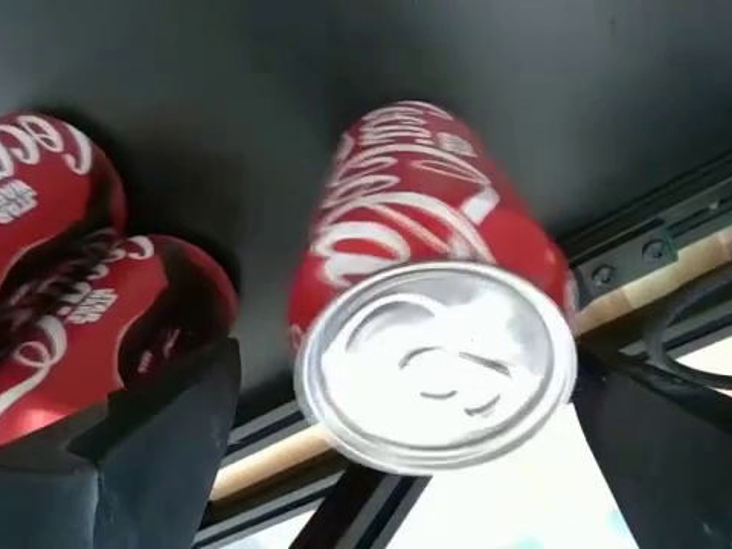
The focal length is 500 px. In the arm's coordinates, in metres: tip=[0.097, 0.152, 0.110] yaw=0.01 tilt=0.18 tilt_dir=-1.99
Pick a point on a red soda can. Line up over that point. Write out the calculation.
Red soda can: at (432, 305)
Spot straight below the gripper: (405, 360)
Error right in the picture: about 0.004 m
Error up in the picture: about 0.020 m
Picture right, in the arm's axes = (cos(yaw), sin(yaw)) = (cos(0.01), sin(0.01)) = (1.000, 0.010)
Picture up, in the arm's axes = (-sin(yaw), cos(yaw)) = (-0.010, 1.000)
Move = error right * picture right + error up * picture up = 0.004 * (1.000, 0.010) + 0.020 * (-0.010, 1.000) = (0.004, 0.020) m
Goal = tip + move = (0.097, 0.152) + (0.004, 0.020) = (0.101, 0.172) m
Length of the move = sqrt(0.004^2 + 0.020^2) = 0.02040 m
Lined up before the move (within 0.02 m)? 0.02040 >= 0.02, so no
